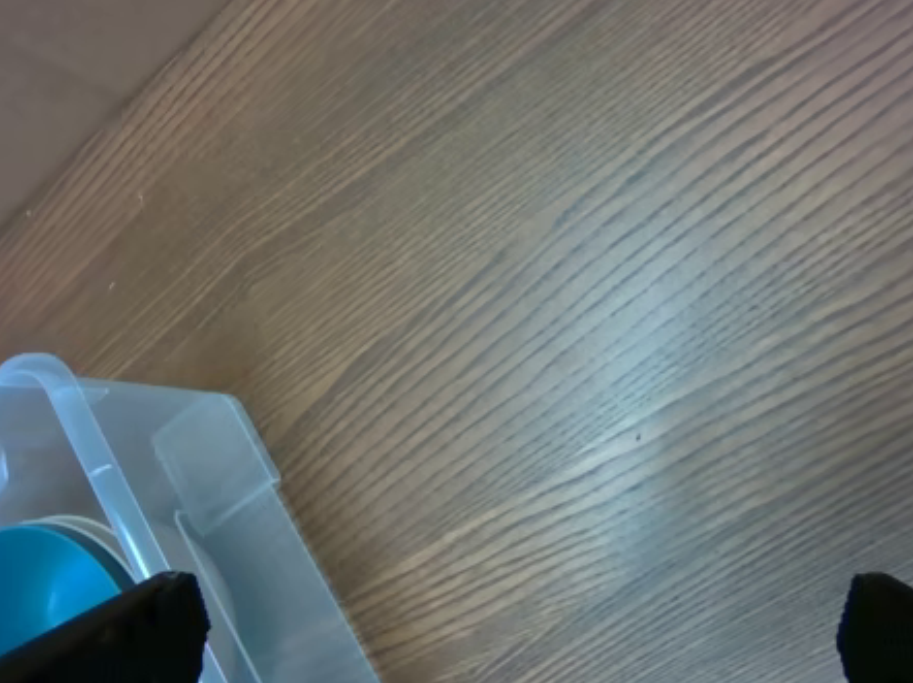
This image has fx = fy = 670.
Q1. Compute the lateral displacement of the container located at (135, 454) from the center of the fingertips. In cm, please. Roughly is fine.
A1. left 19 centimeters

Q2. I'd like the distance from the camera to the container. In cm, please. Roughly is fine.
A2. 33 centimeters

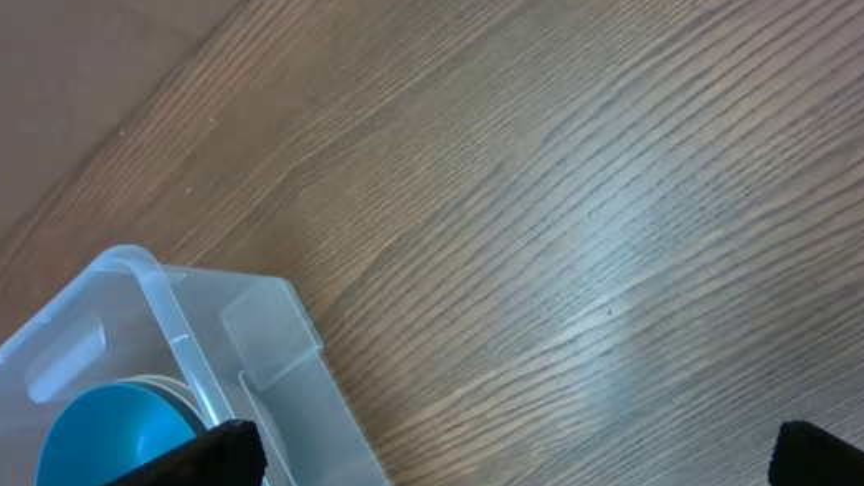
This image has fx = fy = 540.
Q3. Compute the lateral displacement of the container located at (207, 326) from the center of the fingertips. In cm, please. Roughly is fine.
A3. left 19 centimeters

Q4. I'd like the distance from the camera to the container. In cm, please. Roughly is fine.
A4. 33 centimeters

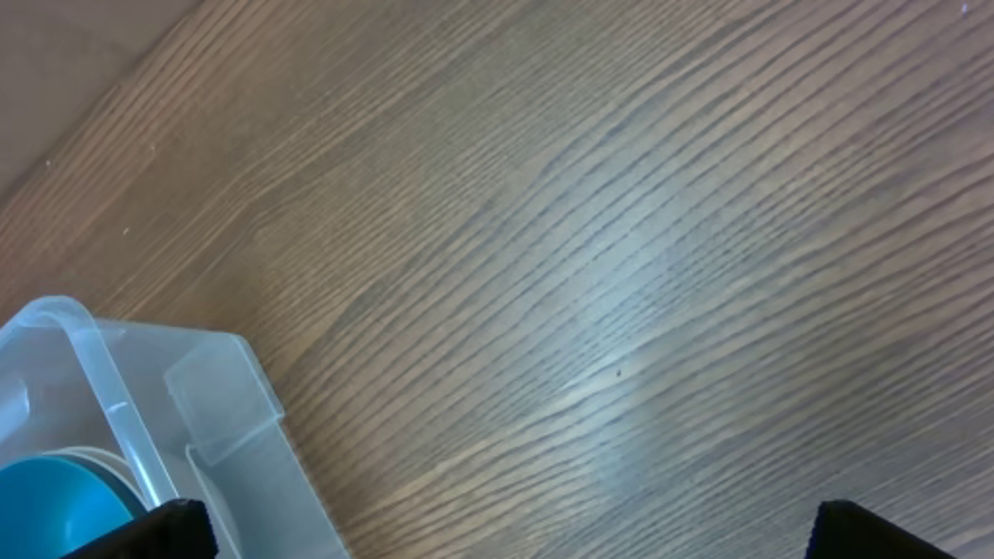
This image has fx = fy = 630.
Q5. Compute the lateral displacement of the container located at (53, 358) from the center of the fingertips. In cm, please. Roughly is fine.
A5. left 25 centimeters

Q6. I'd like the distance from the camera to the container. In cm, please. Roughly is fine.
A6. 34 centimeters

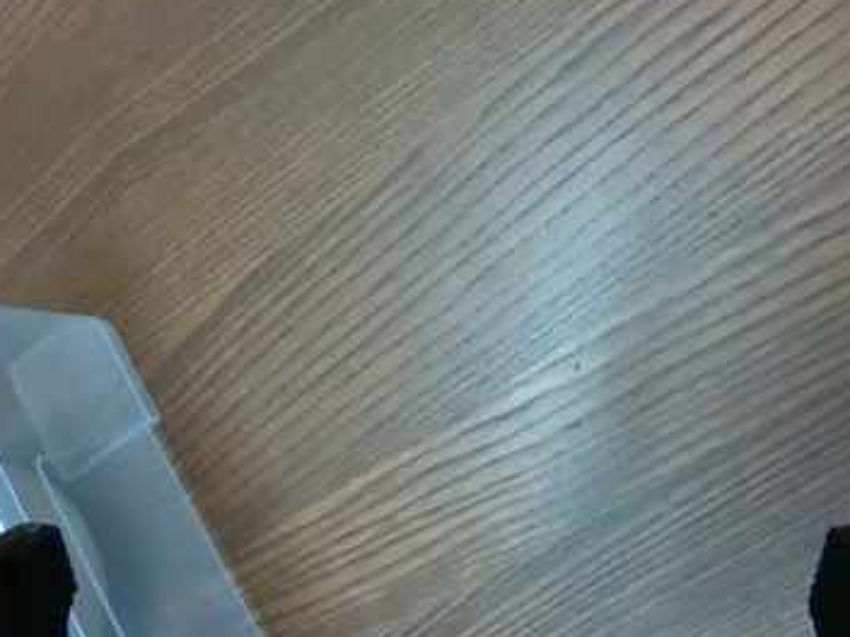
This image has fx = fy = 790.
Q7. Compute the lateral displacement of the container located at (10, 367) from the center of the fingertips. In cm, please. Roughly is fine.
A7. left 20 centimeters

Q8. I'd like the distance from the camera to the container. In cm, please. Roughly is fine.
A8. 38 centimeters

